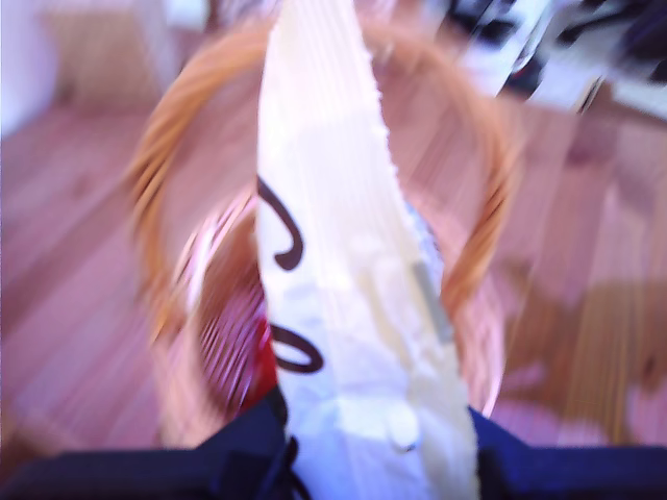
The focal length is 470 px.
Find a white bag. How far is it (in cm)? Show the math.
Pixel: (380, 422)
Edges: (261, 269), (417, 242)
Span in pixels = sqrt((417 - 261)^2 + (269 - 242)^2) = 158 px
Actual span ≈ 2.6 cm
Distance from the camera = focal length * actual span / span in pixels = 470 * 2.6 / 158 = 7.7 cm
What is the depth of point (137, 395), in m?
0.357
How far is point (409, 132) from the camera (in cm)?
56.0
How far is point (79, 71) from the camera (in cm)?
52.8
